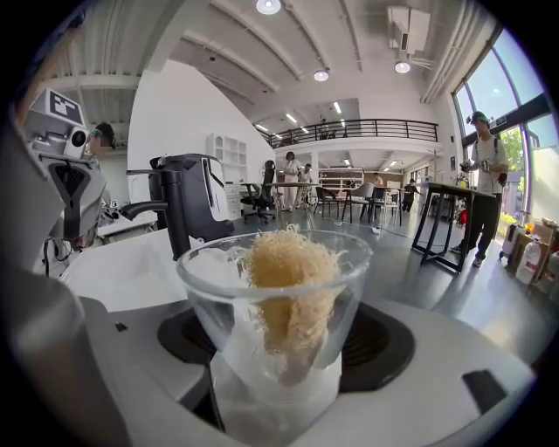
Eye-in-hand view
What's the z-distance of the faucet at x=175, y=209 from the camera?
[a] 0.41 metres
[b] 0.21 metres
b
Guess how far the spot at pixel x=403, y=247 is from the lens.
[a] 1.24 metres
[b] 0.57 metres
a
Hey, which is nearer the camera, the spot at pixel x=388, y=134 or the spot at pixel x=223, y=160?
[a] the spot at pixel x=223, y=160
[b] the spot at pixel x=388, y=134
a
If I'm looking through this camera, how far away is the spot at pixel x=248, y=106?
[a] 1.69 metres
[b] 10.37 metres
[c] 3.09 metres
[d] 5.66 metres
d
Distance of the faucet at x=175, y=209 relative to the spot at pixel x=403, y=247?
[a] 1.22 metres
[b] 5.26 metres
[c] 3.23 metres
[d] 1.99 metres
d
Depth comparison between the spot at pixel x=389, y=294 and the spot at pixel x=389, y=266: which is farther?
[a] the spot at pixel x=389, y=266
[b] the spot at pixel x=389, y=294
a
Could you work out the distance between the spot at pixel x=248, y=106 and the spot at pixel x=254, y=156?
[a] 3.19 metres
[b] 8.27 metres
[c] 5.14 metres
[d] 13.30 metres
c
